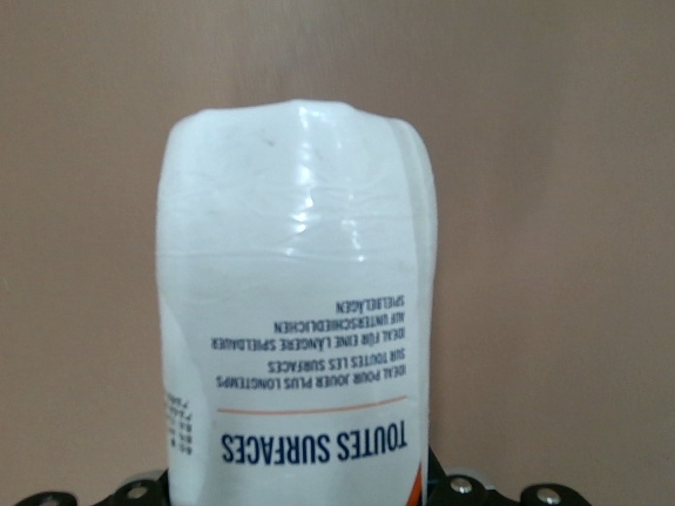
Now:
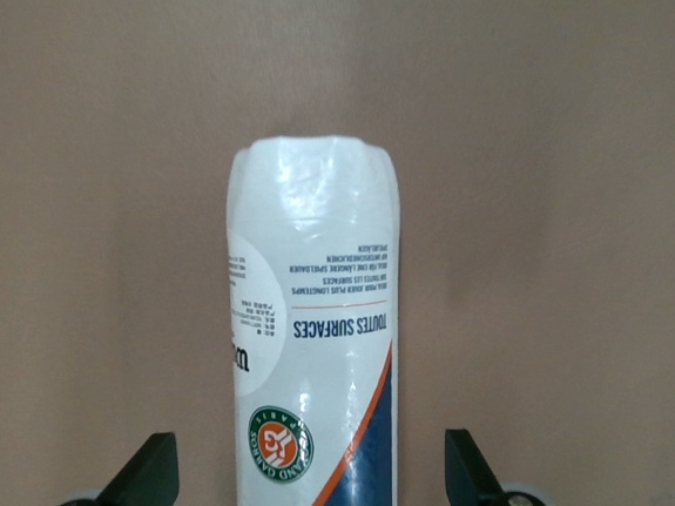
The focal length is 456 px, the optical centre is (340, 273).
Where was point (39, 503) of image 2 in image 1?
out of view
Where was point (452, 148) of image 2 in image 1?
[495, 370]
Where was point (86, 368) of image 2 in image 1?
out of view
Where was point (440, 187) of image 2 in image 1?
[482, 406]
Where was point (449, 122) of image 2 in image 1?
[492, 346]
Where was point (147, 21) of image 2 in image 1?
hidden
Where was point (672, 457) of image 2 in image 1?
out of view
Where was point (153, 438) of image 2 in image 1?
on the gripper
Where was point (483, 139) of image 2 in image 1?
[526, 361]
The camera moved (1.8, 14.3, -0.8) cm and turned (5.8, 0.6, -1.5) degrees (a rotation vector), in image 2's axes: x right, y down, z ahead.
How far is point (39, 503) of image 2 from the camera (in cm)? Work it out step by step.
In image 1: out of view, so can't triangulate
Estimated depth ≈ 25.6 cm
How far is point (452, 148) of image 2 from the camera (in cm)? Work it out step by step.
In image 1: (495, 370)
Lens distortion: small
With the camera's turn undone = (495, 370) rotated by (-5.8, -0.6, 1.5) degrees = (491, 423)
Disparity in y = 423 − 148 = 275 px
Pixels from centre = 423 − 273 = 150 px
Depth = (focal length × move down − pixels from centre × move ahead) ÷ disparity = (456 × 14.3 − 150 × (-0.8)) ÷ 275 = (6520.8 − (-120)) ÷ 275 = 6640.8 ÷ 275 = 24.1 cm
